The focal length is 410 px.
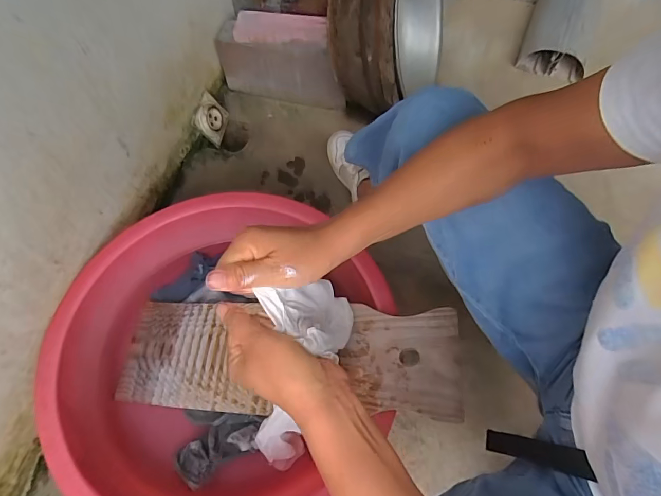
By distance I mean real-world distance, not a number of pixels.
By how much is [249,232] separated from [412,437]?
1.798ft

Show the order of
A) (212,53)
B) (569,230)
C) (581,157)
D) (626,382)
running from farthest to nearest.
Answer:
(212,53) > (569,230) > (581,157) > (626,382)

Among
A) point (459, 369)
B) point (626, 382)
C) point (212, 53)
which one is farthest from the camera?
point (212, 53)

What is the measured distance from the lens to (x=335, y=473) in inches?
10.94

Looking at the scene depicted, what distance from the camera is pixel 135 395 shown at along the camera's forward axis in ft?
2.29

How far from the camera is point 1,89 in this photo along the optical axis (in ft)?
1.59

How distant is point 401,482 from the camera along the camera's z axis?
28.3 centimetres

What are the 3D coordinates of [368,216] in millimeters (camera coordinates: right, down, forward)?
(34, -28, 360)

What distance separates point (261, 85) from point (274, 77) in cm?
4.4

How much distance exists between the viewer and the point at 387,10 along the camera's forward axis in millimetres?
731

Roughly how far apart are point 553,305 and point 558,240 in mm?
78

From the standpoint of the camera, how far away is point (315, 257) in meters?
0.35

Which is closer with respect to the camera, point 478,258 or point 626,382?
point 626,382

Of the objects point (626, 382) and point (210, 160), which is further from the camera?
point (210, 160)

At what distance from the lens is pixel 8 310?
577 mm

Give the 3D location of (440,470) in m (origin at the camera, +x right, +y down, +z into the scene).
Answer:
(0.186, 0.376, 0.688)

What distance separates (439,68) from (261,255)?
96.1cm

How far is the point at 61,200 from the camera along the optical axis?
62.3 cm

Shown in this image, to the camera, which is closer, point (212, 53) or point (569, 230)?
point (569, 230)

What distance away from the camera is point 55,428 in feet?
1.89

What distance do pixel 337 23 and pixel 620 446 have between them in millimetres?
824

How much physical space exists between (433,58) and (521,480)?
988 millimetres

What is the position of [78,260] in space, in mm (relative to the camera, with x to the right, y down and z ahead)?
(-426, 21, 687)
